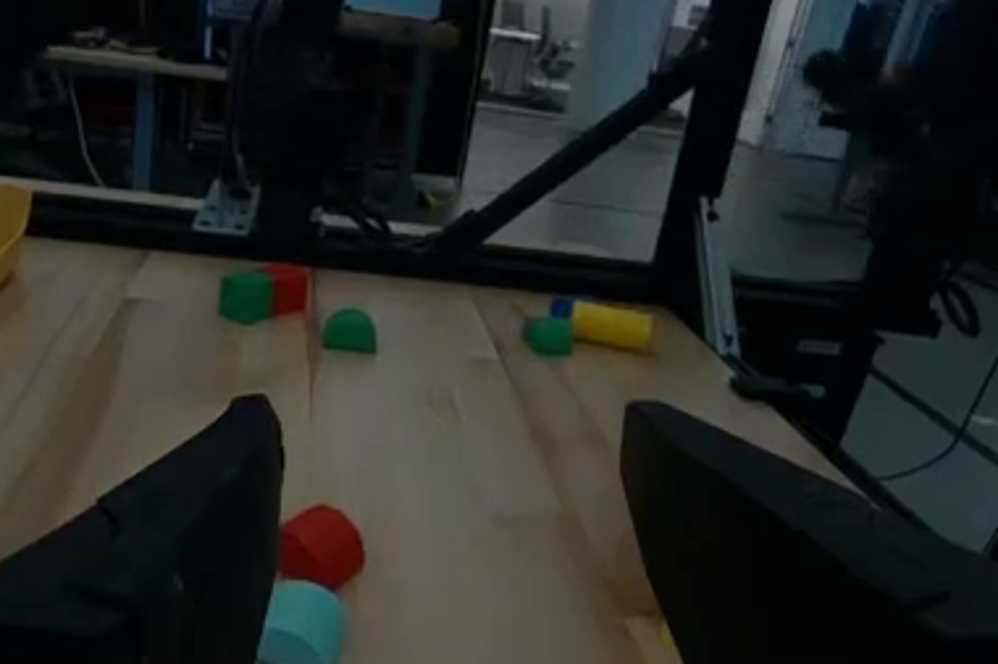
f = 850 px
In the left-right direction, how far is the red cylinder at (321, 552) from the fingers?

0.040 m left.

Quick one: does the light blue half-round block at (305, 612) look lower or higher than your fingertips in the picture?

Lower.

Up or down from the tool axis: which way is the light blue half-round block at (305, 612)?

Down.

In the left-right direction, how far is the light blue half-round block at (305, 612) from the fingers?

0.043 m left.

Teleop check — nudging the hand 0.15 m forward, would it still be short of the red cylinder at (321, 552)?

Yes.

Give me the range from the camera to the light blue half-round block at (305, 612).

Approximately 0.321 m.

